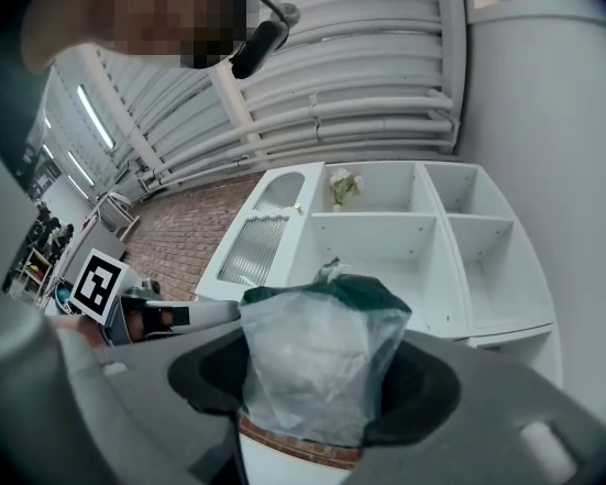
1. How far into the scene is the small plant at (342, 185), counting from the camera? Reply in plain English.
I'd say 26 inches.
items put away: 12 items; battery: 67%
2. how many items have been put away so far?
12 items
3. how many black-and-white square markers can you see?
there's one, over on the left.
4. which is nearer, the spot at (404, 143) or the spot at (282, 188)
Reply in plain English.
The spot at (282, 188) sits closer.
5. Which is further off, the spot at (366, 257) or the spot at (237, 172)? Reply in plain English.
The spot at (237, 172) is the farther one.
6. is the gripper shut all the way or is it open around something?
it's open partway, with a plastic-wrapped item between its jaws.
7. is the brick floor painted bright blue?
no, it's reddish-brown
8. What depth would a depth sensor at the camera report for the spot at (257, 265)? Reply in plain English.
Maybe 20 inches.
